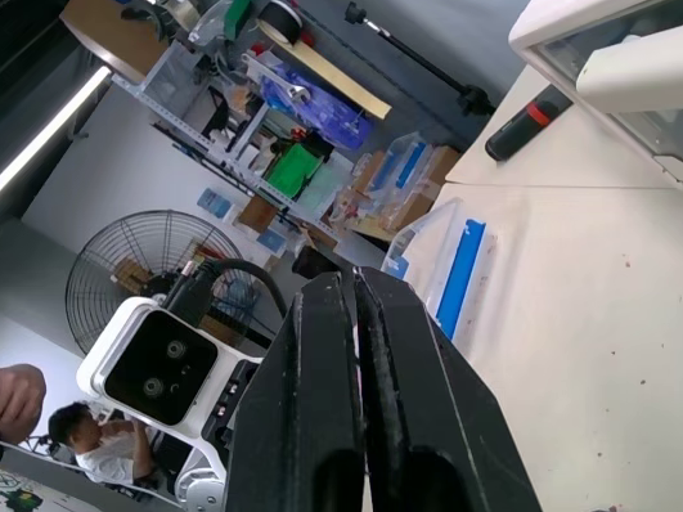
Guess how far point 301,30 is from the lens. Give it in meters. roughly 1.112 m
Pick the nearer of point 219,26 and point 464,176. point 464,176
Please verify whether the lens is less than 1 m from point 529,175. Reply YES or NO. YES
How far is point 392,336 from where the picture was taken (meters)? roughly 0.071 m
